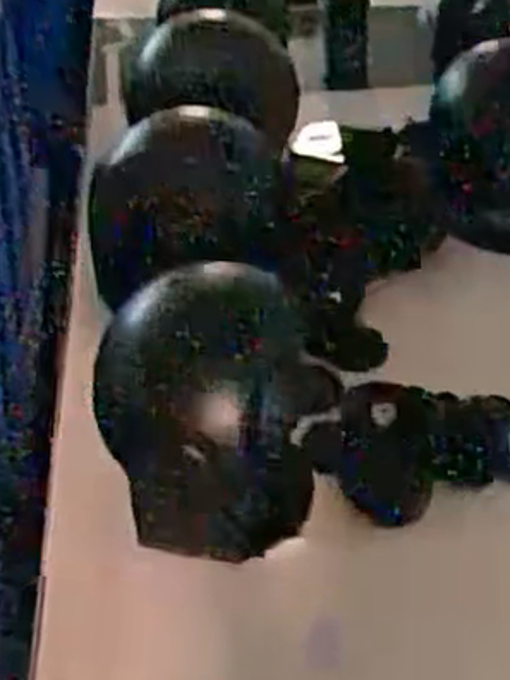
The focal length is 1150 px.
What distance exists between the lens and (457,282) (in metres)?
0.729

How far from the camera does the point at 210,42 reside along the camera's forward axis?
773 mm

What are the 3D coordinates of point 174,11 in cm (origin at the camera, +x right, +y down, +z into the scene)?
(-5.5, -22.1, 76.3)

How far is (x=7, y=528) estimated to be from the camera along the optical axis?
725 mm

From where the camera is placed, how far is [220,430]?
1.840 ft

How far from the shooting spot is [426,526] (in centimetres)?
58.0

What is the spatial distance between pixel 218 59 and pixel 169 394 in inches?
12.33

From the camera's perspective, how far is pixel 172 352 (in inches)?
21.74

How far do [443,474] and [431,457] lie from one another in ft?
0.036

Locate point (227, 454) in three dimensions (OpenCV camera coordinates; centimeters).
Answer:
(-1.3, 5.4, 56.3)

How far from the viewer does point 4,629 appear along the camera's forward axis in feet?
2.307

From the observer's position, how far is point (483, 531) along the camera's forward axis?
0.575 meters

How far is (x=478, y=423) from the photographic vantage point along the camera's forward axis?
60.9cm

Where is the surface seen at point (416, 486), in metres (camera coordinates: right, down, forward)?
(0.083, 0.075, 0.594)
